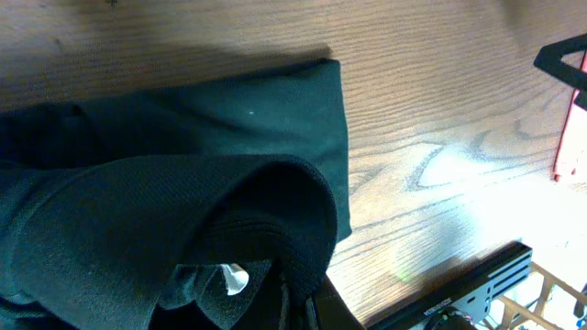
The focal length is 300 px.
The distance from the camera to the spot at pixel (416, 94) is 11.3 inches.
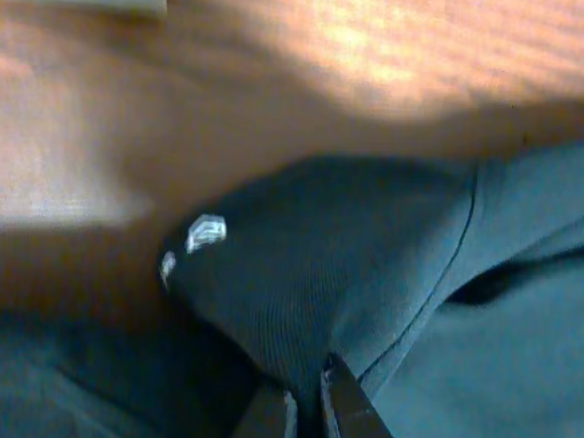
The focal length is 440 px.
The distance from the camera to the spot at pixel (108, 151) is 8.3 inches.
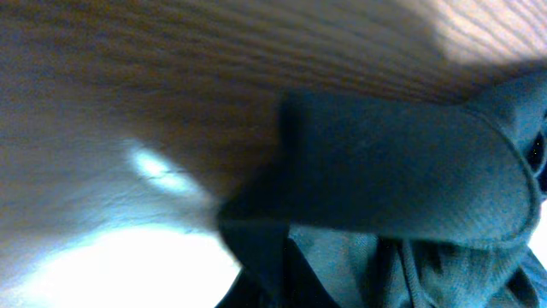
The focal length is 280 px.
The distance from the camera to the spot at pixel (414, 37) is 3.6 inches.
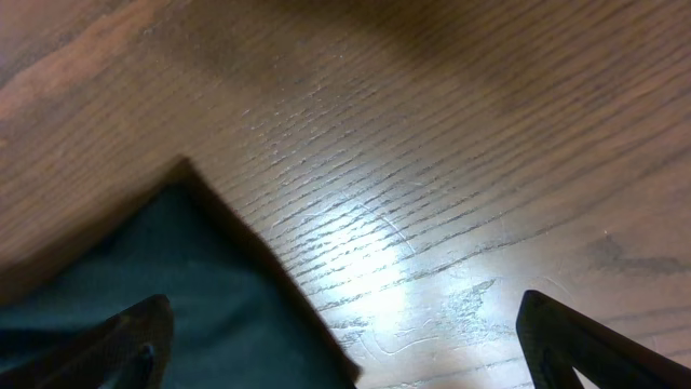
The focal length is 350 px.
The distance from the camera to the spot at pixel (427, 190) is 6.5 inches.
